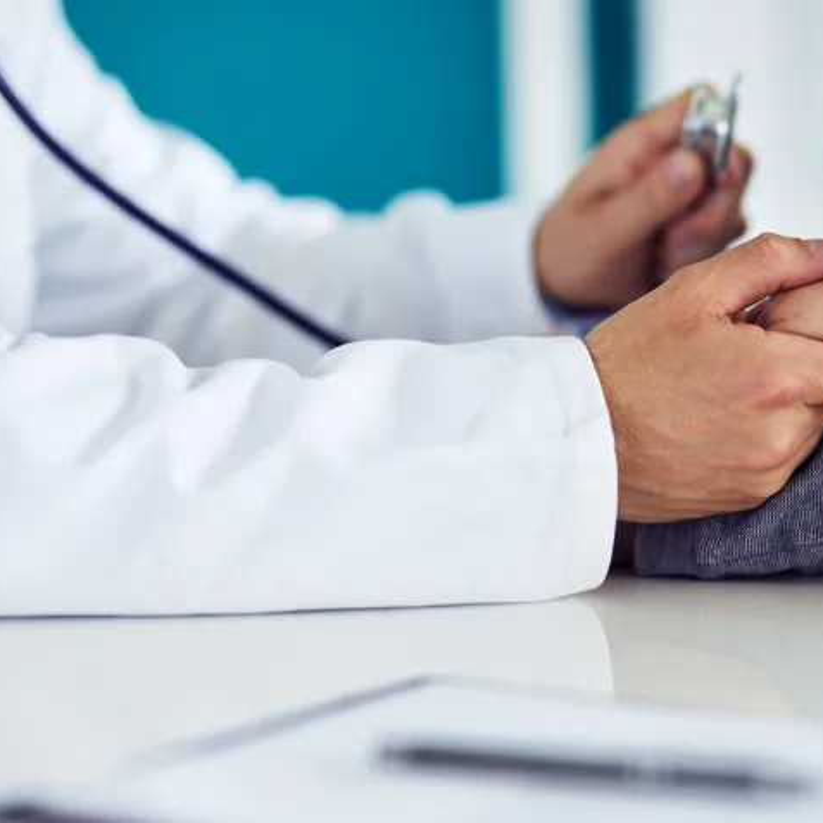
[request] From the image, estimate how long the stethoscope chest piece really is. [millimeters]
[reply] 52 millimeters
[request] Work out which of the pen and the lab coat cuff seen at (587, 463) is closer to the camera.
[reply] The pen
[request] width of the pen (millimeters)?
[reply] 9 millimeters
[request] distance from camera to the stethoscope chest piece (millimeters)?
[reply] 1358 millimeters
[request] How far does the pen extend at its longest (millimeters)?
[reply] 123 millimeters
